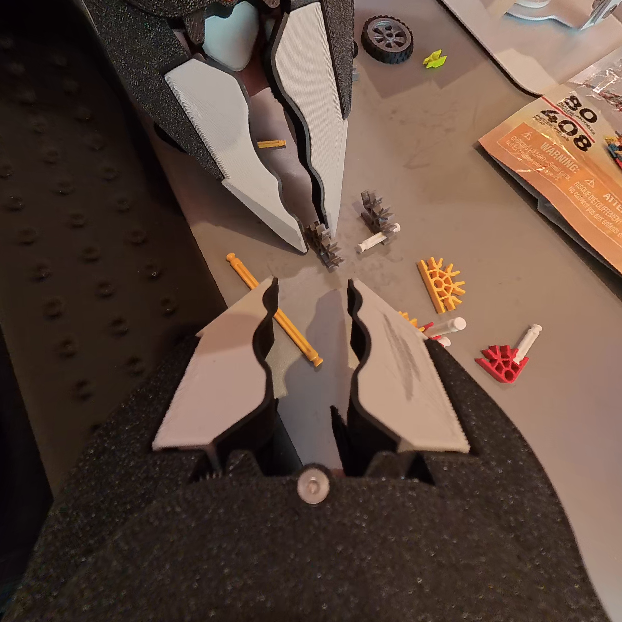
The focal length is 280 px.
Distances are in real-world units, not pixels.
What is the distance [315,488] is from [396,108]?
0.877 ft

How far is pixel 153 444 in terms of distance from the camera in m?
0.063

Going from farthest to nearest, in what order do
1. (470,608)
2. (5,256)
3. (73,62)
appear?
1. (73,62)
2. (5,256)
3. (470,608)

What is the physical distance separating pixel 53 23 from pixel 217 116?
0.576 ft

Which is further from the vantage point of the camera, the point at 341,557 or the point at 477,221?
the point at 477,221

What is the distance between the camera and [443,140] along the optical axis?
21.6 centimetres

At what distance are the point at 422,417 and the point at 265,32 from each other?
16.8 centimetres

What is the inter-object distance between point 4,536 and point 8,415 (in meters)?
0.073

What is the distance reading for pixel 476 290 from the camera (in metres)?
0.187

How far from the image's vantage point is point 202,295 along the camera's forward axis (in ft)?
0.497

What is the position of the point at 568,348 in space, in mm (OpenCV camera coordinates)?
(175, 25, 183)

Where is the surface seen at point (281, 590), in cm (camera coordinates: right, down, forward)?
(-0.4, 4.0, 4.0)

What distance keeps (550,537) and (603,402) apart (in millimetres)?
196

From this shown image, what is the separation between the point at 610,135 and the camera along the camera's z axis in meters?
0.226

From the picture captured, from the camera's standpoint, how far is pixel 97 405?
0.424ft

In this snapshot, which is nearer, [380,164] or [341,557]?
[341,557]

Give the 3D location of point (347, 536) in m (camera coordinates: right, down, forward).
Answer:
(0.006, 0.037, 0.045)

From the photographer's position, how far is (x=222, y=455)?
6.4 cm

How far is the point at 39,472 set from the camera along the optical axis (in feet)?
0.512

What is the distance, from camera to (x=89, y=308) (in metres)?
0.139

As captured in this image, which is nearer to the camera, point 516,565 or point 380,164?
point 516,565

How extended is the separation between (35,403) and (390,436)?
0.157 m

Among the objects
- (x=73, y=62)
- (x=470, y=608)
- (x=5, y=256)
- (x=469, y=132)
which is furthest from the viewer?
(x=469, y=132)
